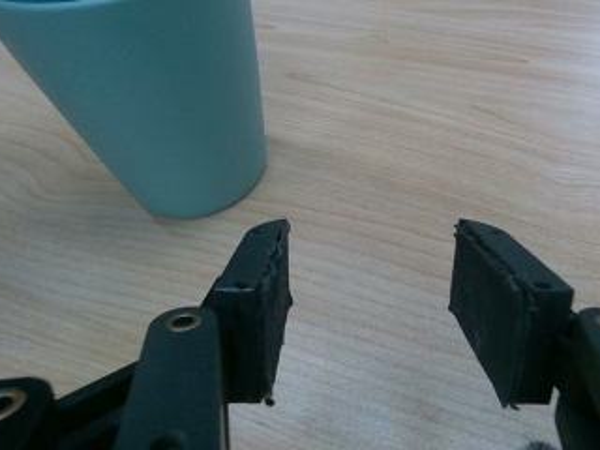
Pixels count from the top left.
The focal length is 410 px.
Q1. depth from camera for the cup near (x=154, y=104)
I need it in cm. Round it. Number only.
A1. 14

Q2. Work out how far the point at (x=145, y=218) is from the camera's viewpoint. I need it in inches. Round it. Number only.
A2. 8

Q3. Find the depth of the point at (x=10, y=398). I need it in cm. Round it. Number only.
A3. 6

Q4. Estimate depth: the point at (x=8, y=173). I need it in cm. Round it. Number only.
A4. 23

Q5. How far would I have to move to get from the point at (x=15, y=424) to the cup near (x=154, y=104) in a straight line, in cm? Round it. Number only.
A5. 11

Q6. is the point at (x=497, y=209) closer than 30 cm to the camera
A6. Yes.

